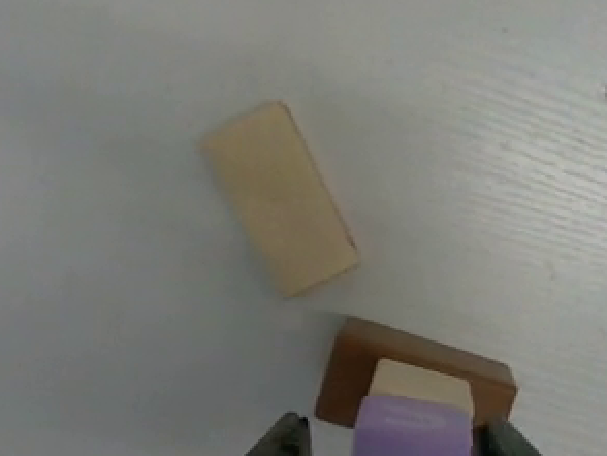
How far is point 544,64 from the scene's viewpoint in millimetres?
264

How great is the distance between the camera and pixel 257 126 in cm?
26.6

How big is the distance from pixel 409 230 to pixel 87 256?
0.11 m

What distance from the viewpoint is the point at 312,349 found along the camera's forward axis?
0.927 ft

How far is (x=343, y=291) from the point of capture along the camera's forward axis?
0.28 m

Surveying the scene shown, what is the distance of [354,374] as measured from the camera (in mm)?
251

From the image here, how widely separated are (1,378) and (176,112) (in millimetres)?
115

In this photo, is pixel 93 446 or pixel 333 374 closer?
pixel 333 374

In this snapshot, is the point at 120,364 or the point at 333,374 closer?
the point at 333,374

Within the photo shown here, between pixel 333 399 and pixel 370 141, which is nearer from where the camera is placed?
pixel 333 399

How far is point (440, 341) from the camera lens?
0.904ft

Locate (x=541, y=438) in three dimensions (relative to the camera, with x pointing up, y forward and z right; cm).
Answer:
(-7.4, 27.3, 8.3)

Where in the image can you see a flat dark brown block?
(358, 372)

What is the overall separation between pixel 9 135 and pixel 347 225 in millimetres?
120

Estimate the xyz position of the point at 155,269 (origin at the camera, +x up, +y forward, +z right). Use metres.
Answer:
(-0.015, 0.289, -0.050)

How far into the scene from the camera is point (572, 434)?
0.27 meters

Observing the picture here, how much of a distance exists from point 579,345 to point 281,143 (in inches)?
4.76

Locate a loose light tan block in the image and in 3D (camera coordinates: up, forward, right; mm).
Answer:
(277, 199), at (9, 266, -8)

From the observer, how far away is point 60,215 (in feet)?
0.96
